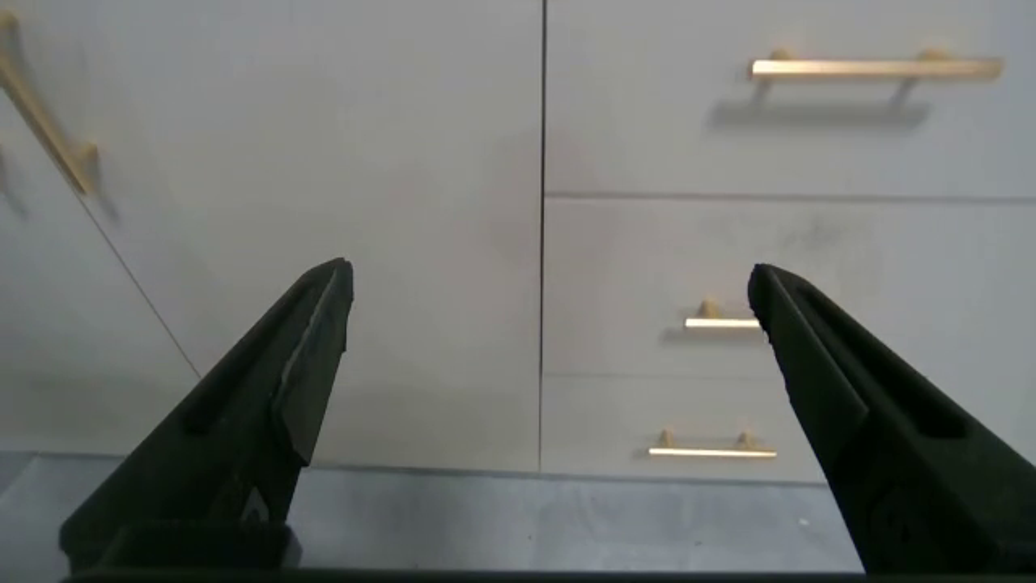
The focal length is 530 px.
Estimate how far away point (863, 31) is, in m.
0.323
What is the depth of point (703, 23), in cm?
32.5
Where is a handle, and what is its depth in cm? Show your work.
Location: (933, 65)
Endpoints: (751, 65), (1002, 65)
Apparent size = 1002 − 751 = 251 px
True size ≈ 15.2 cm
Distance = focal length × true size ÷ apparent size = 530 × 15.2 ÷ 251 = 32.1 cm
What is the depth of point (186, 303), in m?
0.529
